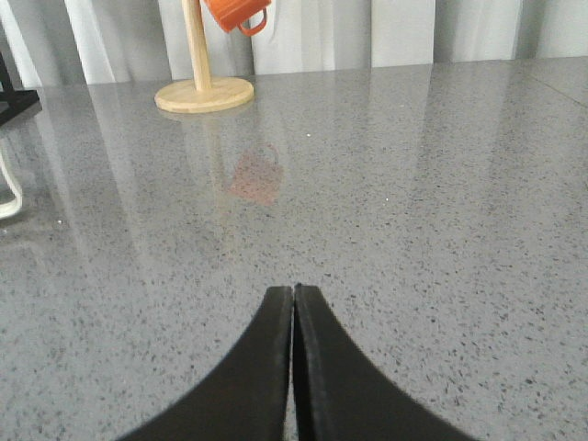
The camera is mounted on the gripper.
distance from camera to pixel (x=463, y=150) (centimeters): 42.9
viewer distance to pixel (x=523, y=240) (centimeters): 30.1
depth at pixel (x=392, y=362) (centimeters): 21.9
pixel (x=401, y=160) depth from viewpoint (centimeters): 41.8
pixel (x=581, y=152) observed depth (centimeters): 41.3
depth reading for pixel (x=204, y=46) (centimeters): 58.7
